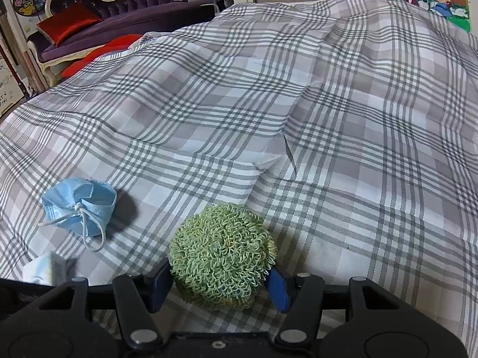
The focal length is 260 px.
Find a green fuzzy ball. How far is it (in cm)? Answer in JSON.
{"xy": [222, 255], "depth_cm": 11.3}
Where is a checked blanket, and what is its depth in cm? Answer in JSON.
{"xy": [339, 118], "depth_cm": 26.2}
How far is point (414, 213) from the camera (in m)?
0.172
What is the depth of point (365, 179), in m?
0.201
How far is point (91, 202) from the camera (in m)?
0.201
